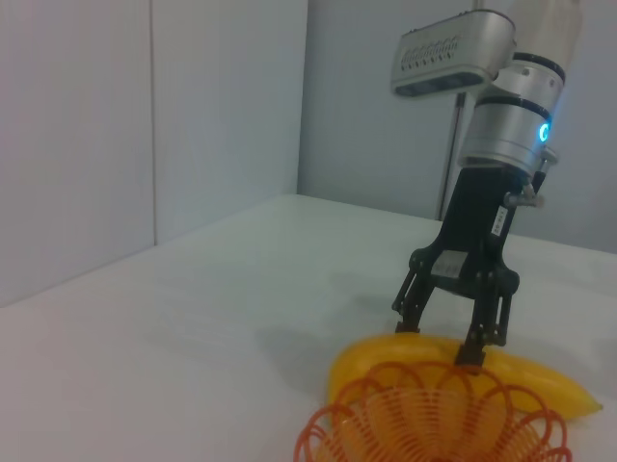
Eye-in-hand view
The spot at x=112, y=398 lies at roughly 43.8 centimeters from the camera.
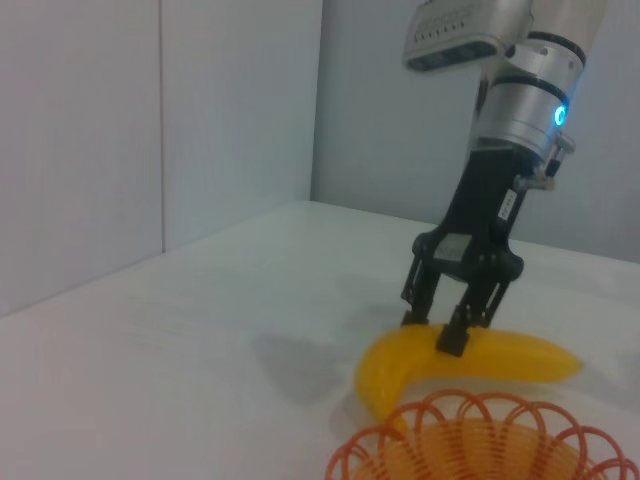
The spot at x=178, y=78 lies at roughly 71.3 centimeters from the camera.
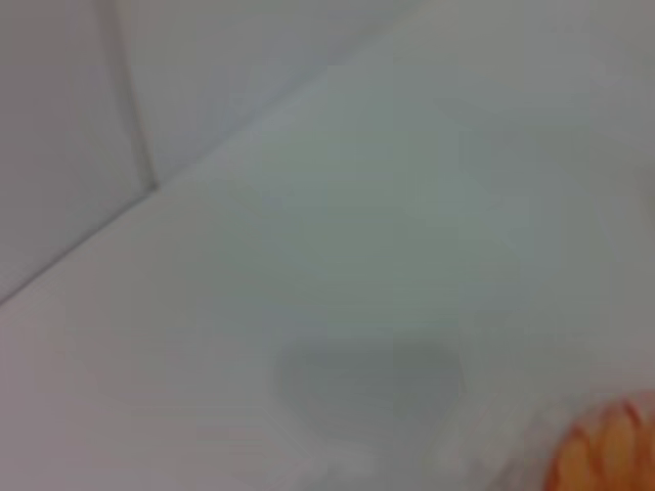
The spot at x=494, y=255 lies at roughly 46.1 centimeters from the camera.
